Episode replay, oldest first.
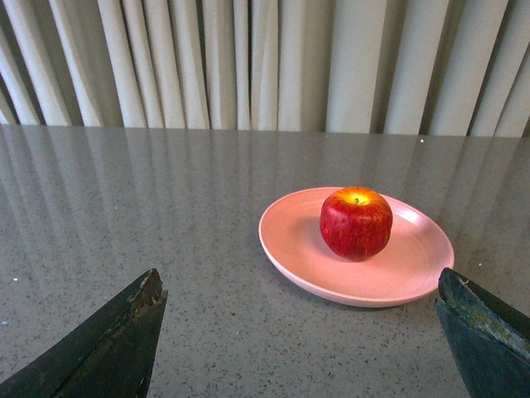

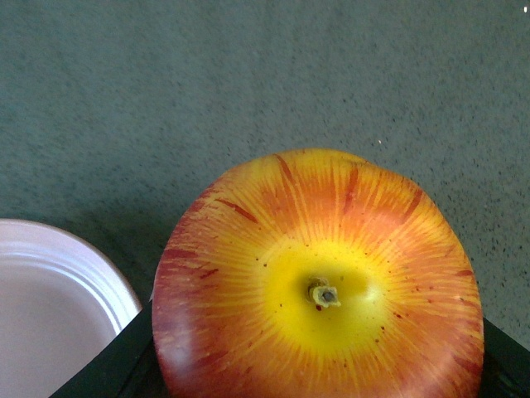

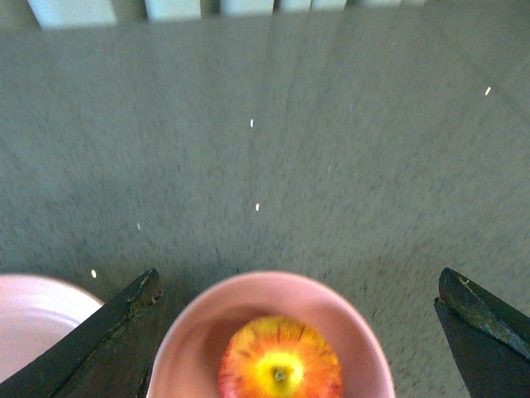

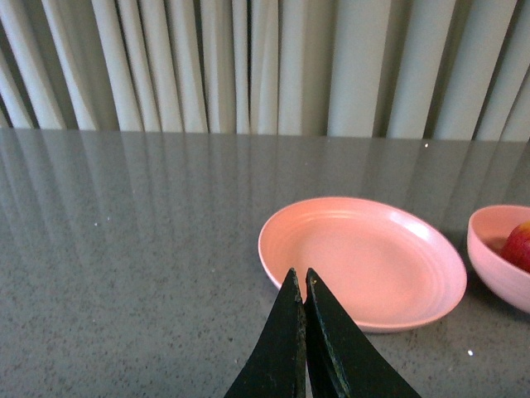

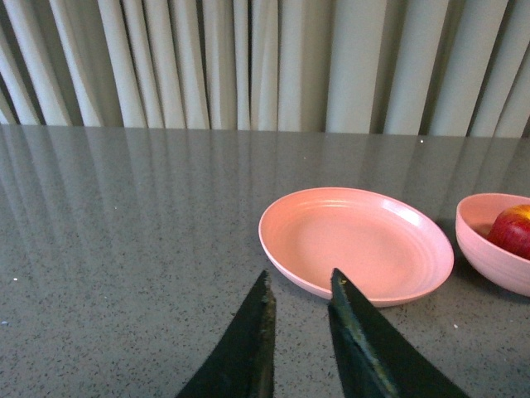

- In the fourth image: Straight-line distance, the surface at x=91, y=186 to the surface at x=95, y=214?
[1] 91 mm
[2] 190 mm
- [1] 91 mm
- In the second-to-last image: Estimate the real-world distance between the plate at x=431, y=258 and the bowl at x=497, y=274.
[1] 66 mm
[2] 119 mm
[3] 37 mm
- [1] 66 mm
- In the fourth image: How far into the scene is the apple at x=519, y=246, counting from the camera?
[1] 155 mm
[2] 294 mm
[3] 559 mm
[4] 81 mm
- [2] 294 mm
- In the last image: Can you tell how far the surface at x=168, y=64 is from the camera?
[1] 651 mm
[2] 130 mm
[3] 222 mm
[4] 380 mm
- [1] 651 mm
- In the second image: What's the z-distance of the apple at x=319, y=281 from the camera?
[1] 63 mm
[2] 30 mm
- [1] 63 mm
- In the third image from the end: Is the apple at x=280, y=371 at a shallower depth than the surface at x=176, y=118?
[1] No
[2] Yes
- [2] Yes
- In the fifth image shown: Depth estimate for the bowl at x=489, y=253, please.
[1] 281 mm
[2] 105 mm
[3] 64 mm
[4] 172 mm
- [1] 281 mm
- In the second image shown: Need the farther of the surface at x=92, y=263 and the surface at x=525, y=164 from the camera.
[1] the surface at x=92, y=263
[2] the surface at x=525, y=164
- [2] the surface at x=525, y=164
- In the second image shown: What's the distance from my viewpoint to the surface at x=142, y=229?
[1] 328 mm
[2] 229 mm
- [2] 229 mm
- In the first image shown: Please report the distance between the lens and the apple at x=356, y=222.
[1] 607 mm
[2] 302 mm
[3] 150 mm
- [2] 302 mm
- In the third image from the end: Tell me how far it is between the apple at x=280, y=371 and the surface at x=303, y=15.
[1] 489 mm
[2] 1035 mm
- [1] 489 mm
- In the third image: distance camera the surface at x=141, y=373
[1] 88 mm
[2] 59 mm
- [1] 88 mm
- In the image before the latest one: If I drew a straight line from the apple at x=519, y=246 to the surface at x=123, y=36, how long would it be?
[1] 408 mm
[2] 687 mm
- [2] 687 mm
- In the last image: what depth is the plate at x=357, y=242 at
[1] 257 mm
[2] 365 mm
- [2] 365 mm
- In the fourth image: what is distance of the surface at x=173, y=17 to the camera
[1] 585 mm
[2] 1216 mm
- [1] 585 mm
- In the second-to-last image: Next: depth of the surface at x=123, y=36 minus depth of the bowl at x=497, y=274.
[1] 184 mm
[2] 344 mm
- [2] 344 mm
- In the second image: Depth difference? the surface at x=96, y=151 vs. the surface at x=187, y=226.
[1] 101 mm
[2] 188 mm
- [2] 188 mm
